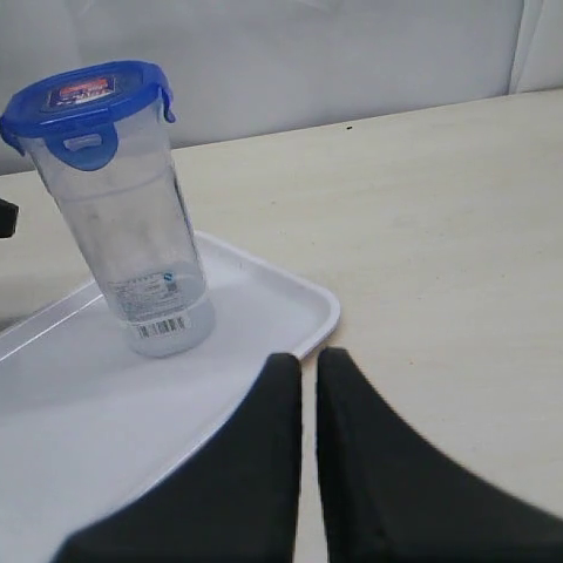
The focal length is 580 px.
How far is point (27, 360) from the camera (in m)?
0.40
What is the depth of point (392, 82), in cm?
66.9
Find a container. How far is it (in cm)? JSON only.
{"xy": [141, 245], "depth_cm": 31.7}
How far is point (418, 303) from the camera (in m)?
0.40
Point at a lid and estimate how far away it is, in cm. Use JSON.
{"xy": [81, 95], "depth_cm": 27.9}
